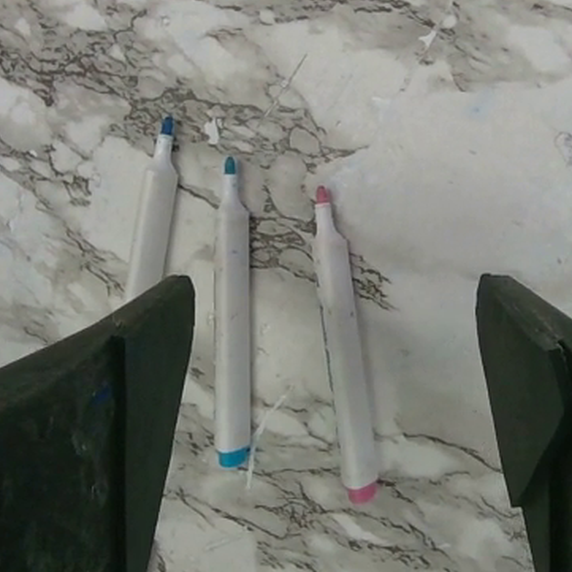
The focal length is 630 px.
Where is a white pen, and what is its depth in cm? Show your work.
Location: (352, 404)
Opposite edges: (324, 187), (364, 503)
Span in pixels = sqrt((364 - 324)^2 + (503 - 187)^2) = 319 px
Actual span ≈ 11.2 cm
Distance from the camera = focal length * actual span / span in pixels = 630 * 11.2 / 319 = 22.1 cm
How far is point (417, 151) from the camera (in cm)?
22.2
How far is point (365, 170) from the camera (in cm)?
22.5
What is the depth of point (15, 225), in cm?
24.5
